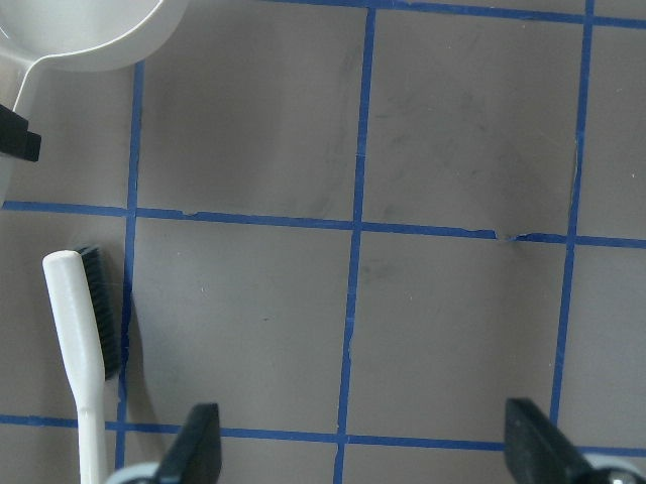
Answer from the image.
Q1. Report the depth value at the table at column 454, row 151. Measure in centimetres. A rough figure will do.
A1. 51 cm

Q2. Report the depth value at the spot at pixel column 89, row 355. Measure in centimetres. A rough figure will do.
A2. 45 cm

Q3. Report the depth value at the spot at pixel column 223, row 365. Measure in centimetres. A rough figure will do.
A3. 52 cm

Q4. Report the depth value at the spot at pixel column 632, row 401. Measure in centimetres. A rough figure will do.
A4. 53 cm

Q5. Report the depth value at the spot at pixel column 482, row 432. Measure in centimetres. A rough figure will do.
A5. 53 cm

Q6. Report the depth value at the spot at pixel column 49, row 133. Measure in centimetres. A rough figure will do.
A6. 50 cm

